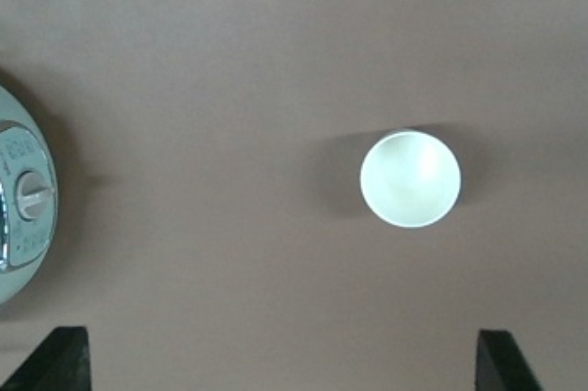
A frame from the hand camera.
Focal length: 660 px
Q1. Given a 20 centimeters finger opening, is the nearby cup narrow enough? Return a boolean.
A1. true

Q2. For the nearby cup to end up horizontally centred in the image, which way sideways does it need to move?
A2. left

